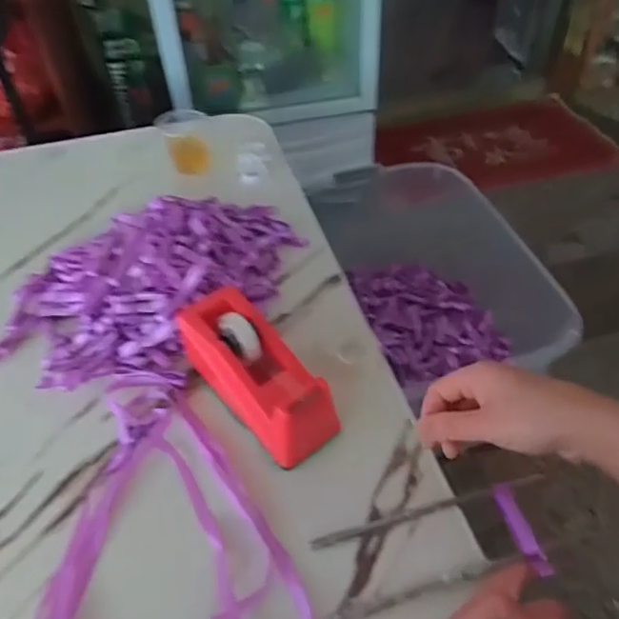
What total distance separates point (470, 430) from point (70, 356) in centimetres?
36.3

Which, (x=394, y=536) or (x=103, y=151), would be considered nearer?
(x=394, y=536)

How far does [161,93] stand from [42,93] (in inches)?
17.18

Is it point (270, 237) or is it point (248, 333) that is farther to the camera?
point (270, 237)

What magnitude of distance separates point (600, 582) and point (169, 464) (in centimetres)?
99.4

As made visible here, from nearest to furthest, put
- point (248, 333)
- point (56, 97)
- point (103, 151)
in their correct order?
point (248, 333)
point (103, 151)
point (56, 97)

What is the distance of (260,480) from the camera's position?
0.42 m

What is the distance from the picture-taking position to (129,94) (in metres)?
1.76

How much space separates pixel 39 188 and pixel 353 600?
736 mm

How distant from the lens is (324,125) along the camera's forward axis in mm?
1780

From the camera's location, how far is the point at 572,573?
1080 mm

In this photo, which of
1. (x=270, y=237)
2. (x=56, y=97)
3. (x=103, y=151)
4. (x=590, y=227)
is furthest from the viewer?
(x=590, y=227)

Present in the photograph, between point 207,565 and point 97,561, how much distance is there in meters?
0.08

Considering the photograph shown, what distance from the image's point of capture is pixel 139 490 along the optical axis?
1.360 ft

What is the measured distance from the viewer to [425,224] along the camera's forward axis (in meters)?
1.04

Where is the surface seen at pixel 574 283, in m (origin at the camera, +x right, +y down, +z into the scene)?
(0.909, -0.090, 1.853)

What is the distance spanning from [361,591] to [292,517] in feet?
0.23

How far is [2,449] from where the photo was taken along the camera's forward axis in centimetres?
52.7

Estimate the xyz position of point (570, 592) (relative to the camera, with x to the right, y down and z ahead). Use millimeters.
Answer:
(516, 559, 1066)

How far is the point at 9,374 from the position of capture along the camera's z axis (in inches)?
21.46

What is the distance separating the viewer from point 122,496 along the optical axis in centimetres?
41.2

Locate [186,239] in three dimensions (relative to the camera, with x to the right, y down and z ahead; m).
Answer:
(-0.133, -0.076, 0.584)

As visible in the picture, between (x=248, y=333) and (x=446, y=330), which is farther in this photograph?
(x=446, y=330)
